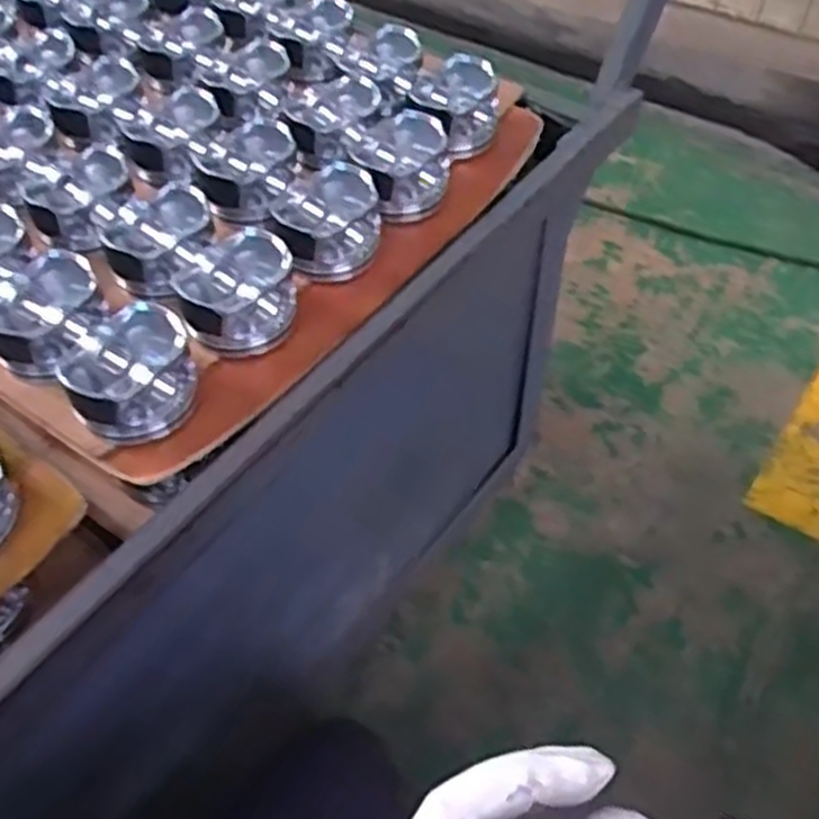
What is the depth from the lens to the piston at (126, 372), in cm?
56.6
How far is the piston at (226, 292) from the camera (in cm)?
60.9
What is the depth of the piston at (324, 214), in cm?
66.0
